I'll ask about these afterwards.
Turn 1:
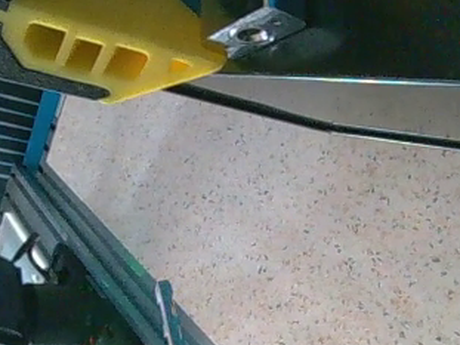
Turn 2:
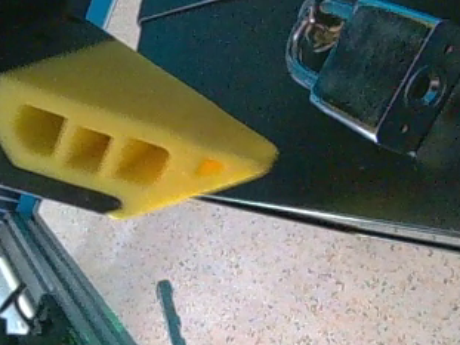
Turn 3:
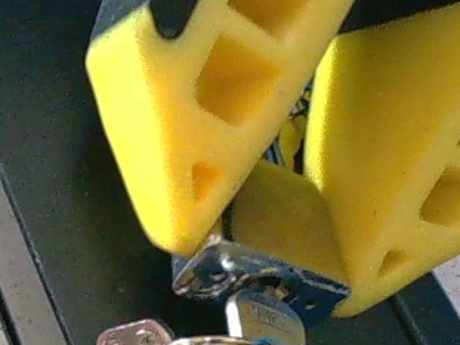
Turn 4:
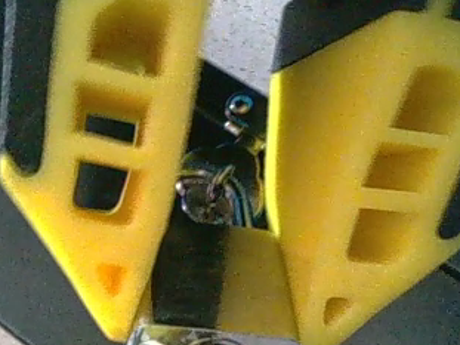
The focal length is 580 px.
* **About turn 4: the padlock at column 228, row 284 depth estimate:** 10.4 centimetres.
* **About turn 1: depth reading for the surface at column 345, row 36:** 14.4 centimetres.
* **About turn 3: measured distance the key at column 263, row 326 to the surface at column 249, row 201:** 2.1 centimetres.
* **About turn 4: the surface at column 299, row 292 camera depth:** 10.3 centimetres.
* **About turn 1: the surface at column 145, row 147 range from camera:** 53.7 centimetres.
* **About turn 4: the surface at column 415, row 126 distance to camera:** 9.6 centimetres.
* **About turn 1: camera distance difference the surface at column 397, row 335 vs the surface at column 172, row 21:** 14.1 centimetres.
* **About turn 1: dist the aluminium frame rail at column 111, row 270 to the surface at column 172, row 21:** 41.5 centimetres.
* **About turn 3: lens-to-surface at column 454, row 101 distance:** 9.5 centimetres.
